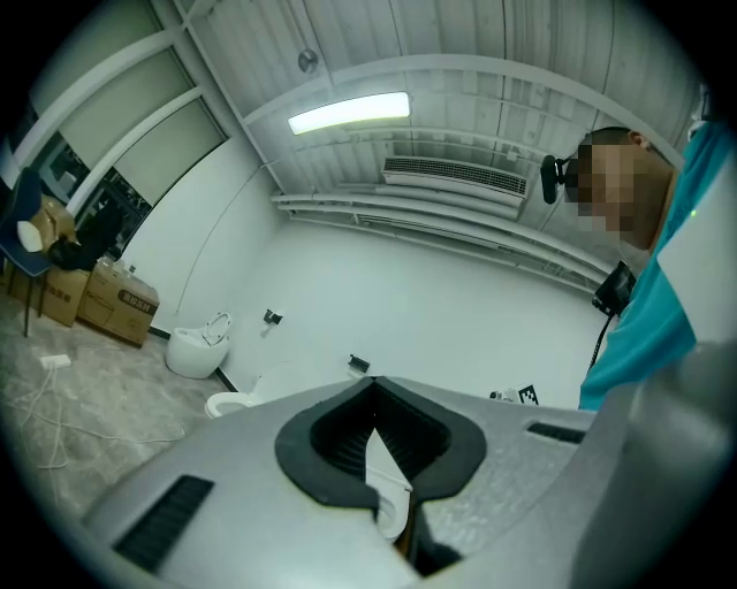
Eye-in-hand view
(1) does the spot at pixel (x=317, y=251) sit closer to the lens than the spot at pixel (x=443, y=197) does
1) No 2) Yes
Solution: 1
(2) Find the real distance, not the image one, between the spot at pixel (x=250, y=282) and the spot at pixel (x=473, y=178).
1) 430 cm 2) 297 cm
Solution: 2
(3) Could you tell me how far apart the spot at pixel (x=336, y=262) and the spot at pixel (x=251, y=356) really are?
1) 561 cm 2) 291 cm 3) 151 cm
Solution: 3
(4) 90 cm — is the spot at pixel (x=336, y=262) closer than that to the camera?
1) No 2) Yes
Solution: 1
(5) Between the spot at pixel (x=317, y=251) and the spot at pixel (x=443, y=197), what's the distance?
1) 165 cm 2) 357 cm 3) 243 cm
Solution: 1
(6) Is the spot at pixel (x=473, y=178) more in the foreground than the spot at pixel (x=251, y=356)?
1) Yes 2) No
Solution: 1
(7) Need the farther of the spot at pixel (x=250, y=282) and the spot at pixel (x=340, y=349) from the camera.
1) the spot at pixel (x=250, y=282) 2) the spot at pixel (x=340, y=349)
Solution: 1
